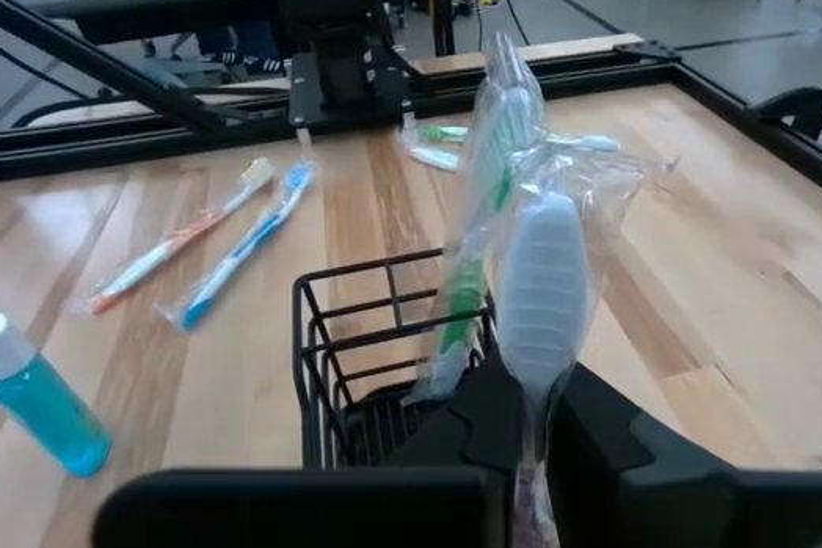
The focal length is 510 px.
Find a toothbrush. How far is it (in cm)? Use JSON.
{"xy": [256, 175], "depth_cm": 44.1}
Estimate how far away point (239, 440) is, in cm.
26.5
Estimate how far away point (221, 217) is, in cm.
41.5
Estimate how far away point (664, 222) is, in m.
0.391
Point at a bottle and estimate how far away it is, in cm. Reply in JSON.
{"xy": [19, 380], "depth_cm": 21.5}
